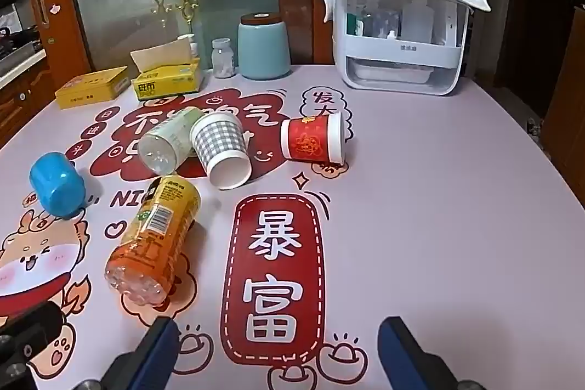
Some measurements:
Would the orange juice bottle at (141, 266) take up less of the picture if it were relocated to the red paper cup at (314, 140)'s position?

Yes.

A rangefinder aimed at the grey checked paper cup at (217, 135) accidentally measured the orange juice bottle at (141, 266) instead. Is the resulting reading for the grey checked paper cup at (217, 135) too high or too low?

Too low.

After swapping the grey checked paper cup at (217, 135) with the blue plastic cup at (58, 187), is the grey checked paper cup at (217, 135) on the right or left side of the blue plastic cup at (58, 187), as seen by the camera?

Left.

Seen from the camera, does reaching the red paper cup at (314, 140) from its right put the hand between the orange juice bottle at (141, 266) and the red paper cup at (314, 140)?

No.

